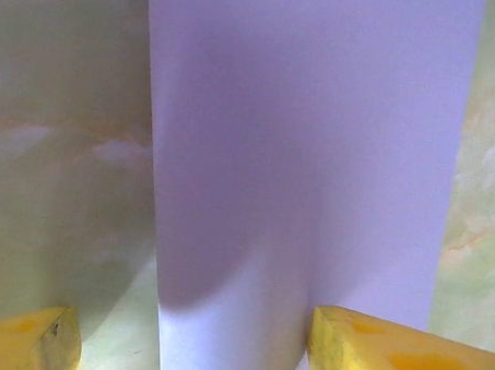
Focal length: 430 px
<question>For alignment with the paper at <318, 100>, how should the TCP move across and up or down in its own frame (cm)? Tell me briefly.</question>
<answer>That's 2.7 cm to the right and 3.9 cm up.</answer>
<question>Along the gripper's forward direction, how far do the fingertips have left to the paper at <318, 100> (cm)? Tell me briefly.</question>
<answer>2.1 cm along the approach axis.</answer>
